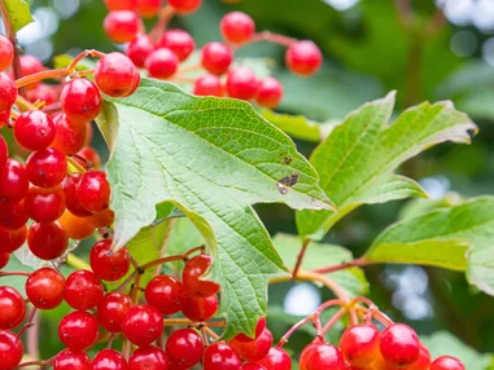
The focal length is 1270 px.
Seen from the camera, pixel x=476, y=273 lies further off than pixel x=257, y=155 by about 4.6 cm.
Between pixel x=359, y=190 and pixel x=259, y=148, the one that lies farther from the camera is pixel x=359, y=190.
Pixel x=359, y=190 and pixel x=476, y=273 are 3.8 cm apart.
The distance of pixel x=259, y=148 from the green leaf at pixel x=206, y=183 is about 1.5 cm.
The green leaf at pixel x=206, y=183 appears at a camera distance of 28.1 cm.
